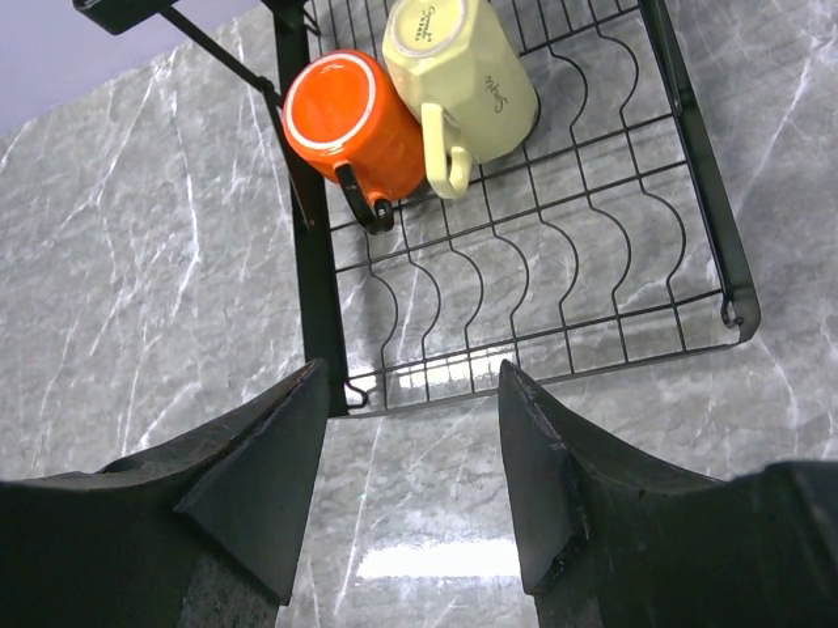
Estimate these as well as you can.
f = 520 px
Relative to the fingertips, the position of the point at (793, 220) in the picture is higher.
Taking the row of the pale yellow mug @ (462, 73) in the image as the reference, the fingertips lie below it.
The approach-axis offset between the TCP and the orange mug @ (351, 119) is 9.2 inches.
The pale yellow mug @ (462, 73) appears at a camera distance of 11.9 inches.
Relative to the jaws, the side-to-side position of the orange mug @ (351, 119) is 1.9 inches to the left.
